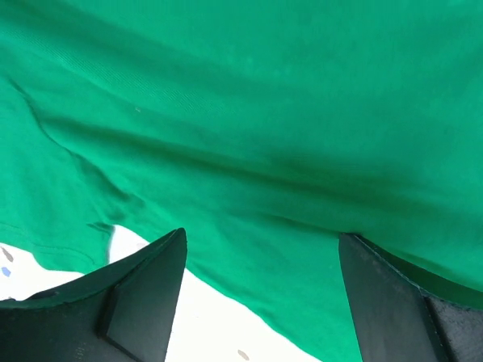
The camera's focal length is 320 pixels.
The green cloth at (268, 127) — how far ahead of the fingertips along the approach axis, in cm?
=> 3.2
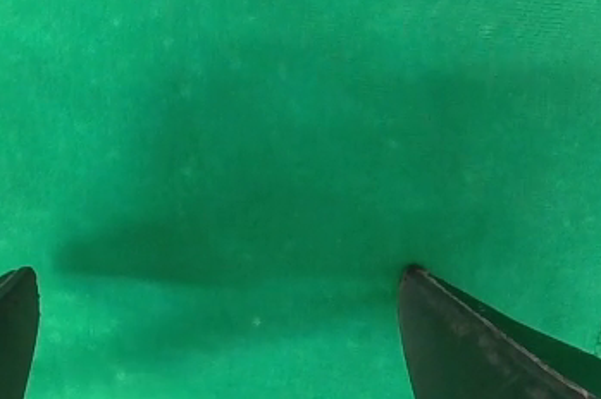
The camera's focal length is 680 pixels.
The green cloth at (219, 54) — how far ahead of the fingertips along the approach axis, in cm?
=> 2.5
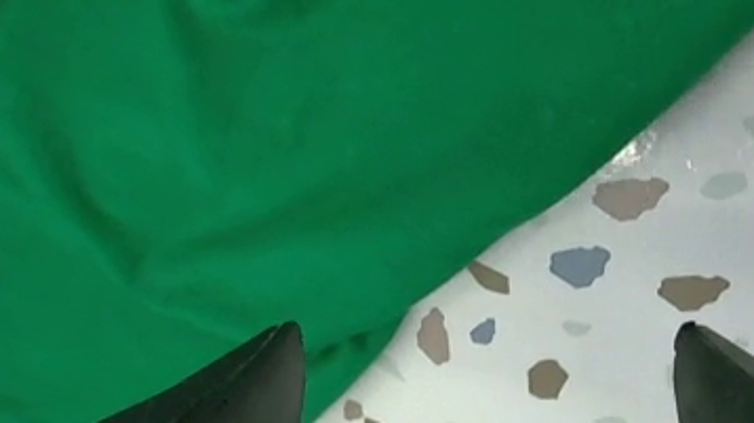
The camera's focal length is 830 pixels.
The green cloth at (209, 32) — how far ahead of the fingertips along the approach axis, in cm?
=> 11.3
